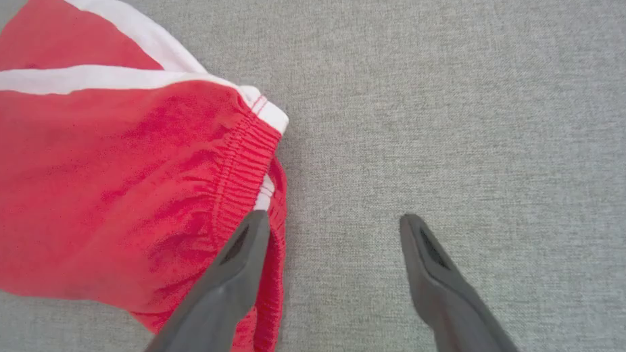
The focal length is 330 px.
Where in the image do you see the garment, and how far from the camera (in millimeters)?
[64,184], 176 millimeters

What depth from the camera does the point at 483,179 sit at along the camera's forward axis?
0.466 ft

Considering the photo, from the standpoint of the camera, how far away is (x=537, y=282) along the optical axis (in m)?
0.128

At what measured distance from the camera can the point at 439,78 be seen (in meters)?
0.160

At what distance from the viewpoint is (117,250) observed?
0.462ft

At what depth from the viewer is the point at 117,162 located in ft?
0.545

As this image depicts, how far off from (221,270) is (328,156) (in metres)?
0.093

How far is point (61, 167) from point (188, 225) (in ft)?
0.318

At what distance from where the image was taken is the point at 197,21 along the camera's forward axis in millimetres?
213

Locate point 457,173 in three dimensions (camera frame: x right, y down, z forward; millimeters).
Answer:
(64, -1, 145)

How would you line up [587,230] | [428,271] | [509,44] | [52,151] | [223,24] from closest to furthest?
[428,271]
[587,230]
[509,44]
[52,151]
[223,24]

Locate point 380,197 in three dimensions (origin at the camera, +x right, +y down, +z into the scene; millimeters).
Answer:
(31, 10, 151)

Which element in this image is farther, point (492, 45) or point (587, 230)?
point (492, 45)

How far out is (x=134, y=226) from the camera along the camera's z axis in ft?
0.465

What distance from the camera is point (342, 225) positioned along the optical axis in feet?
0.501

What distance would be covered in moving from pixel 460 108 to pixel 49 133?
21.0 centimetres

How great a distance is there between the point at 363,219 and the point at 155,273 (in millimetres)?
92

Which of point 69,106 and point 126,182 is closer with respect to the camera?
point 126,182
